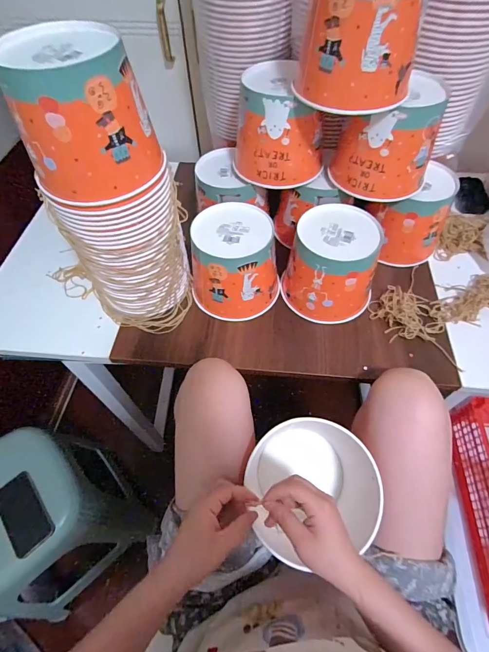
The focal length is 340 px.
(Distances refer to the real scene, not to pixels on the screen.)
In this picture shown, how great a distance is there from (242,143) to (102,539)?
113.7cm

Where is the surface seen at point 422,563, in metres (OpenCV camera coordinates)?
(0.214, 0.285, 0.408)

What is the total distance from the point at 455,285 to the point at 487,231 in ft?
0.399

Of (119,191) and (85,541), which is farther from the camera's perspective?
(85,541)

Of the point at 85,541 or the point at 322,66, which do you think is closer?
the point at 322,66

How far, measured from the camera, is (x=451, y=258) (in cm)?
67.4

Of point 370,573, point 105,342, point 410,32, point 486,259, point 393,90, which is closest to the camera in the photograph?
point 370,573

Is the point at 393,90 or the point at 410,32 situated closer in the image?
the point at 410,32

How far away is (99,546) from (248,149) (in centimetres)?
114.5

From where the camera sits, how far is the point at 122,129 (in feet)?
1.238

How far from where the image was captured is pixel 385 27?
0.381 m

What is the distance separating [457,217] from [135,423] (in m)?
0.855

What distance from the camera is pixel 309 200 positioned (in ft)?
1.983

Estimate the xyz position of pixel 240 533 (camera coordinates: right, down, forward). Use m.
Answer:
(-0.004, 0.225, 0.367)

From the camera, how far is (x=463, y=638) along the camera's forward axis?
69.6 centimetres

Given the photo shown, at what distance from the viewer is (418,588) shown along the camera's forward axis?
40.6 cm

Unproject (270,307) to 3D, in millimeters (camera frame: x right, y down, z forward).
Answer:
(47, -34, 617)

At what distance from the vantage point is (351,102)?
1.439ft

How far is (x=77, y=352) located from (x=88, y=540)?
75.6cm

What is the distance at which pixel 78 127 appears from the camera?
358mm

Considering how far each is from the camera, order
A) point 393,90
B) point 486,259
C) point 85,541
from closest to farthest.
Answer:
point 393,90
point 486,259
point 85,541

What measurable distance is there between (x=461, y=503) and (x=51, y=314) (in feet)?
3.267

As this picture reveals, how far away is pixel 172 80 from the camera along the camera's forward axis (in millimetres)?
927
